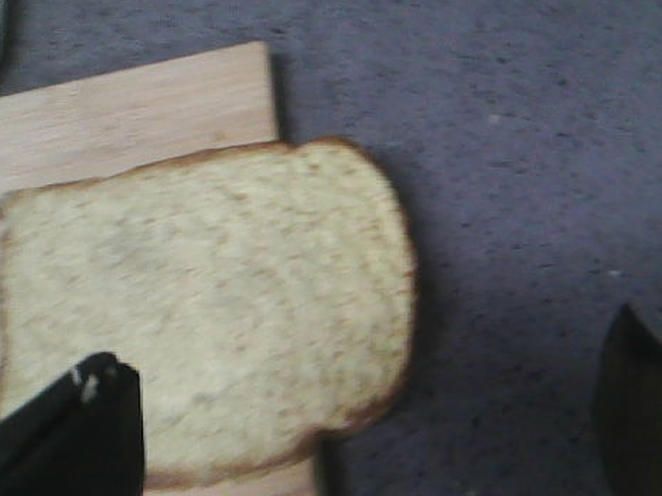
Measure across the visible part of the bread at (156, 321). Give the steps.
Real span ≈ 15.5 cm
Edges: (0, 337), (414, 296)
Apparent span = √((414 − 0)² + (337 − 296)²) = 416 px
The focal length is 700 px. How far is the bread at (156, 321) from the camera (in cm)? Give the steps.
Distance from the camera = focal length × real span / apparent span = 700 × 15.5 / 416 = 26.1 cm
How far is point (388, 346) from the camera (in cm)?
22.8
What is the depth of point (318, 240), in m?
0.248
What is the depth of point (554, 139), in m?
0.288
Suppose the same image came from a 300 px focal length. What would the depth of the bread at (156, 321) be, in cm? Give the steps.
Distance from the camera = focal length × real span / apparent span = 300 × 15.5 / 416 = 11.2 cm
